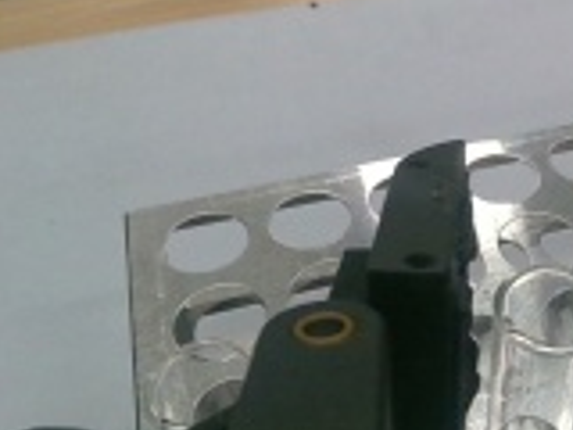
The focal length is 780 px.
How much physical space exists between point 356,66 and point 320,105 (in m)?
0.034

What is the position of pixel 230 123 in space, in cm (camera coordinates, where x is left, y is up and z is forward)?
(2.1, 3.9, 34.1)

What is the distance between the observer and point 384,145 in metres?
0.316

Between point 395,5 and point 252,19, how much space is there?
2.86 inches

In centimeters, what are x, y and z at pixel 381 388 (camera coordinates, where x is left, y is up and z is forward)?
(-0.8, -1.5, 6.6)

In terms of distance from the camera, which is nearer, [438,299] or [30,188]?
[438,299]

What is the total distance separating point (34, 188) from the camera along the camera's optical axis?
32.7 centimetres

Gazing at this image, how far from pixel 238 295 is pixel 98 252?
0.449 feet

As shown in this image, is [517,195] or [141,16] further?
[141,16]

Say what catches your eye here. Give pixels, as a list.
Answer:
- clear glass tube [535, 388]

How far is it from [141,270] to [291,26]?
0.240 m

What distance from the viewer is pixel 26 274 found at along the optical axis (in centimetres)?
29.2

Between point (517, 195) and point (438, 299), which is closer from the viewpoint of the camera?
point (438, 299)

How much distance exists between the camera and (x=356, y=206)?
0.182m

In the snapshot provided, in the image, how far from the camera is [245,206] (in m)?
0.188

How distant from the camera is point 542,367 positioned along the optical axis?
13.6 cm

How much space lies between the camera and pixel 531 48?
0.354 meters

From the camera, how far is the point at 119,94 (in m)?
0.366
